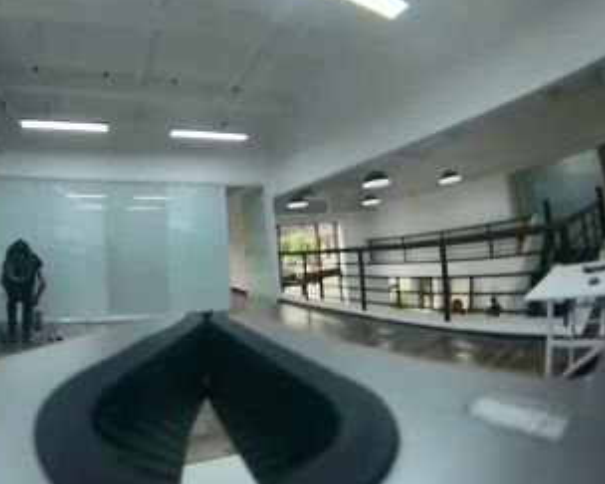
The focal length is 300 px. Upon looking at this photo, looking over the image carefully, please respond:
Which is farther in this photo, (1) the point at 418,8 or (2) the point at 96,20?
(1) the point at 418,8

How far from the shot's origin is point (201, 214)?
4612mm

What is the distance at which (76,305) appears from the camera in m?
3.41

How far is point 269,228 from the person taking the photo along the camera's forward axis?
530.3 cm

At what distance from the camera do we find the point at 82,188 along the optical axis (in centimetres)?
348.3

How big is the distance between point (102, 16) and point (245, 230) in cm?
433.1

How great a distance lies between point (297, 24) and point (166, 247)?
3559mm

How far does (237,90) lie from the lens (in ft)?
13.05

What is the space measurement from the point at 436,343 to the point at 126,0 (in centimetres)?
434.8

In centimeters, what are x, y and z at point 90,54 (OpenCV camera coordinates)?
(-233.4, -213.1, 239.2)

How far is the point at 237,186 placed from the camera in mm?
5054

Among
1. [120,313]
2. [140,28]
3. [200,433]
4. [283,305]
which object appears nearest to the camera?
[200,433]

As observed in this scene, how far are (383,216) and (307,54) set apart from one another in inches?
132.10

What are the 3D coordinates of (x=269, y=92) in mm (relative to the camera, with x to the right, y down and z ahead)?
(-404, -2261, 4233)

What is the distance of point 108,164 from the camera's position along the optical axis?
3.71 m

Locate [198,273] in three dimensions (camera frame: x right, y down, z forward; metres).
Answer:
(-1.582, 0.539, 4.535)

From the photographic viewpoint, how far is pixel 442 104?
2.84 metres

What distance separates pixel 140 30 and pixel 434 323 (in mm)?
4422

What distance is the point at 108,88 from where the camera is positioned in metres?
2.92

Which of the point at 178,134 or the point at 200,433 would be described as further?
the point at 178,134

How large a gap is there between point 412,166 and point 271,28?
3.84 metres

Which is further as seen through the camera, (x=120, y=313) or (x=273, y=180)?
(x=273, y=180)

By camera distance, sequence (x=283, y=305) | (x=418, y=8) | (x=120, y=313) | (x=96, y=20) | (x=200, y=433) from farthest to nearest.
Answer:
(x=283, y=305), (x=120, y=313), (x=418, y=8), (x=96, y=20), (x=200, y=433)
